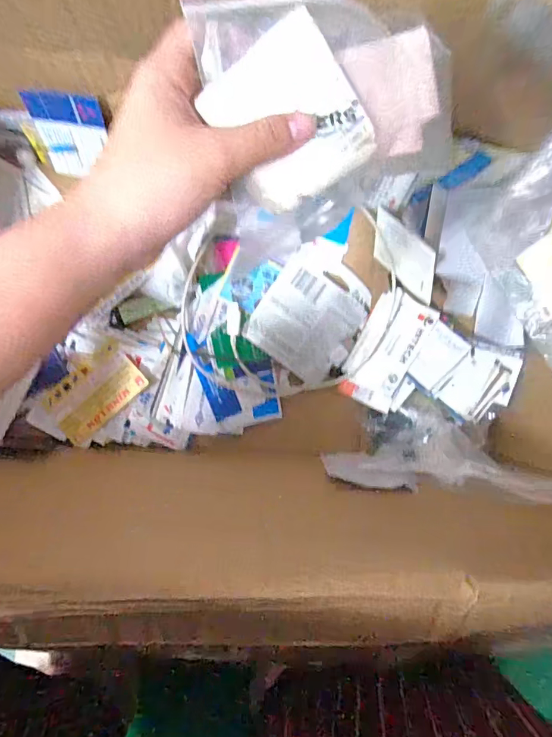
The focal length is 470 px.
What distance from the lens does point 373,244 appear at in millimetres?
445

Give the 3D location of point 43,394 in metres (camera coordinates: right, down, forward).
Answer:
(-0.209, 0.023, 0.420)

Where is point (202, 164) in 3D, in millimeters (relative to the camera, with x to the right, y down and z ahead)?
(-30, -83, 190)

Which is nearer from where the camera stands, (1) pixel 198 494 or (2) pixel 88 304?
(2) pixel 88 304

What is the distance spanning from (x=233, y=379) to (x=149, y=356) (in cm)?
7.8

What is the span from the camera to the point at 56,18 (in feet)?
0.902

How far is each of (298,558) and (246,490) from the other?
0.076 m

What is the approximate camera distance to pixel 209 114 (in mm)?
206

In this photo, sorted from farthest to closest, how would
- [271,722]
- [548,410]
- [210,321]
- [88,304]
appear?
[210,321] > [548,410] > [271,722] > [88,304]

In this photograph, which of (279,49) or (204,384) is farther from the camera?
(204,384)

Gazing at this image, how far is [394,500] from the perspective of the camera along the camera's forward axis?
396 mm

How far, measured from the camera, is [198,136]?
18.9 cm

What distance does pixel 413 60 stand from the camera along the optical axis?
0.230 metres

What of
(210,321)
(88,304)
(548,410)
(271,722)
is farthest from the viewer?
(210,321)

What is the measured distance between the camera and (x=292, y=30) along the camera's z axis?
206mm

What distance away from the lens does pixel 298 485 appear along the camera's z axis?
1.408ft

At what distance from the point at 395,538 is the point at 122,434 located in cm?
25.2

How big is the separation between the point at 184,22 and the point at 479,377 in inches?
13.71

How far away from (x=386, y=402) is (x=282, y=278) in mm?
150

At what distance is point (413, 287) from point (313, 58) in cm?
22.4

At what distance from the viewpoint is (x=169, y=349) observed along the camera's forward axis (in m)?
0.421

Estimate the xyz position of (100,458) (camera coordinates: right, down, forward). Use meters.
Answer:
(-0.156, 0.080, 0.416)

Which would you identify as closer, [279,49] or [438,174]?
[279,49]
